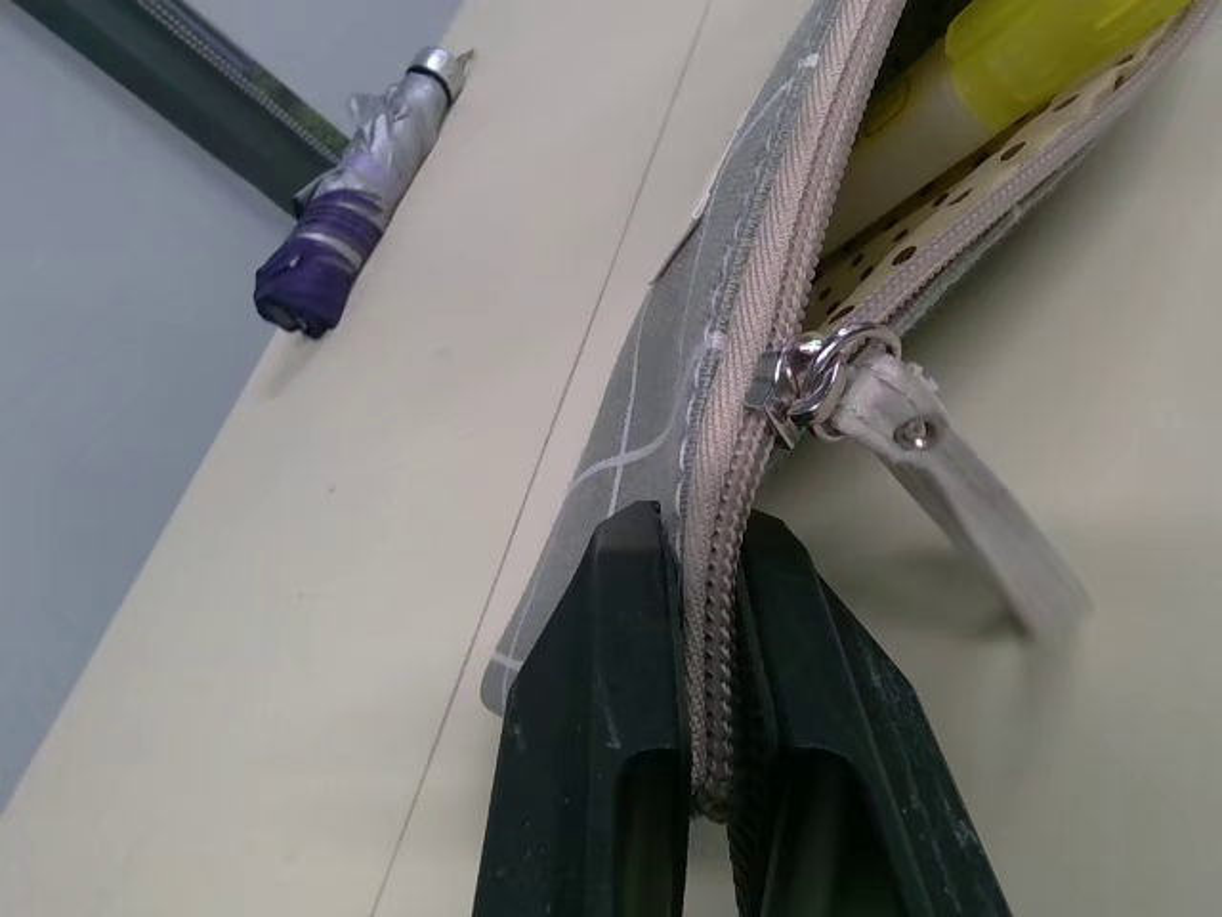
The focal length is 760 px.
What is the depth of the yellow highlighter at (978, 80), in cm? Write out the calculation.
Actual size ≈ 1.9 cm
Opposite edges: (947, 35), (1008, 125)
Size in the image = √((1008 − 947)² + (125 − 35)²) = 109 px
Distance from the camera = focal length × actual size ÷ size in the image = 760 × 1.9 ÷ 109 = 13.2 cm
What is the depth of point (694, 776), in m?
0.068
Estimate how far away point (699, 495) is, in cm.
7.5
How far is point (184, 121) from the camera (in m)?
0.814
